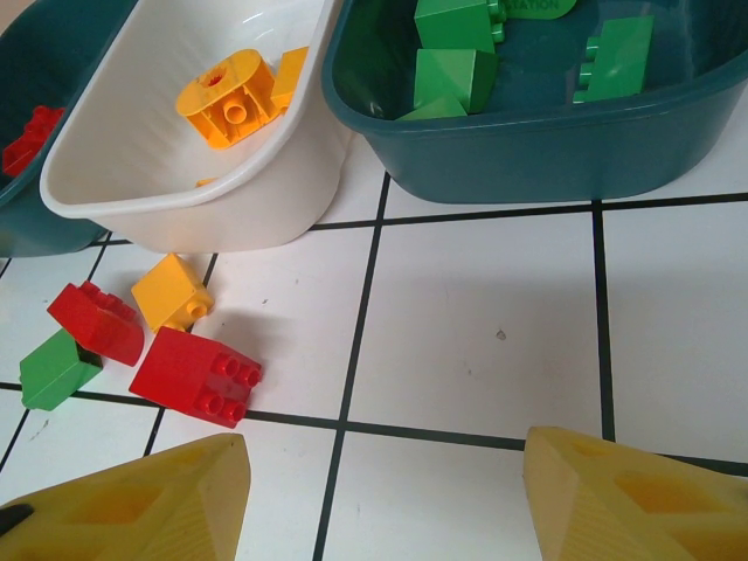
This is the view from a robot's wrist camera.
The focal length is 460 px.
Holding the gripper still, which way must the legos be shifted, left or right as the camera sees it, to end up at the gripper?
right
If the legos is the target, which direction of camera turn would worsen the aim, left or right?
right
